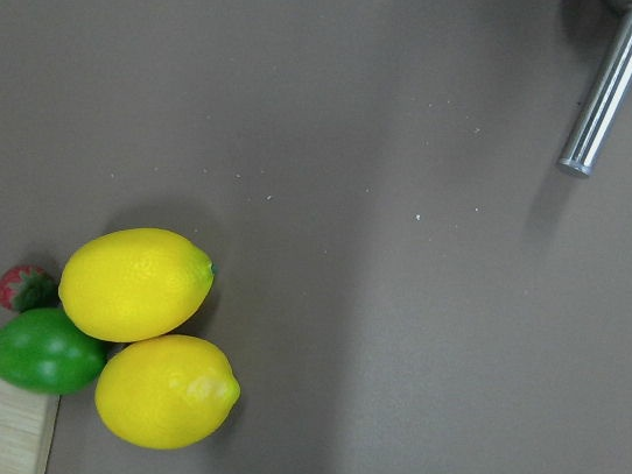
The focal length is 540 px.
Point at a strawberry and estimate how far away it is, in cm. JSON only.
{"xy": [27, 285], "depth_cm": 34.2}
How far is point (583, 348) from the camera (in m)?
0.340
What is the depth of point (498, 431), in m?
0.348
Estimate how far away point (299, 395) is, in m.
0.358
